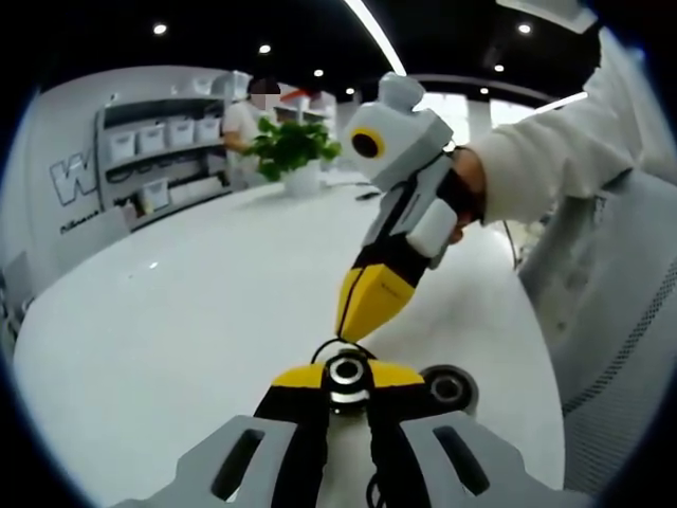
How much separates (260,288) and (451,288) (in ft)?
0.684

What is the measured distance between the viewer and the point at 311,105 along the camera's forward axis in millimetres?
3540

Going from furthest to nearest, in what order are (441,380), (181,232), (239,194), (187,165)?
(187,165)
(239,194)
(181,232)
(441,380)

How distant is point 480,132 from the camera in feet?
12.248

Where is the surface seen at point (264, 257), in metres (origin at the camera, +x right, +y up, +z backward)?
(-0.115, 0.003, -0.314)

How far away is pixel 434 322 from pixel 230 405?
0.560 feet

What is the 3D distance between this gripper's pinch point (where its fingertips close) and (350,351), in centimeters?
1.3

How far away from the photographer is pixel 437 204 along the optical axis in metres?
0.118

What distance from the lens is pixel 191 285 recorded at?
25.0 centimetres

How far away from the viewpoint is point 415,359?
0.474 ft

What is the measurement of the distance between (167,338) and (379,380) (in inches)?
7.97

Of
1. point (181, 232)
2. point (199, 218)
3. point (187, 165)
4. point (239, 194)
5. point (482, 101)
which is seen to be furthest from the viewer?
point (482, 101)

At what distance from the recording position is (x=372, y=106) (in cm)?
13.4

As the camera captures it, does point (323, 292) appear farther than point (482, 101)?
No

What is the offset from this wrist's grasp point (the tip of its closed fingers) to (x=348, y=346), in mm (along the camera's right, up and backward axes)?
(0, -7, -45)

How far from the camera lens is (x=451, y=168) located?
127 mm

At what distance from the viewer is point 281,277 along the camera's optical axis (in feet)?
0.849

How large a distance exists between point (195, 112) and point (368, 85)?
13.244ft

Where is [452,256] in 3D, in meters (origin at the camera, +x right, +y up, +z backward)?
(0.149, 0.005, -0.284)

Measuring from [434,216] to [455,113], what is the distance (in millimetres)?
5492

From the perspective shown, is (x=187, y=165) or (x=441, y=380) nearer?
(x=441, y=380)

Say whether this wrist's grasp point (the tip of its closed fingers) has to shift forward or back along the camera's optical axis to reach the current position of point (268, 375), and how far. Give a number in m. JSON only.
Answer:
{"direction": "forward", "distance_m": 0.021}

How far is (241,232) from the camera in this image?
440 millimetres

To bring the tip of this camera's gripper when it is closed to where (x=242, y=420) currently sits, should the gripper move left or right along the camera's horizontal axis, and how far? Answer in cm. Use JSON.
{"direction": "left", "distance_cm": 3.7}

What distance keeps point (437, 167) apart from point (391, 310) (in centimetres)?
10.0

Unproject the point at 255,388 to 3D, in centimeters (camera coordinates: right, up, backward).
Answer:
(-5.9, -8.7, -12.5)

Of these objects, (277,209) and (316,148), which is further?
(316,148)
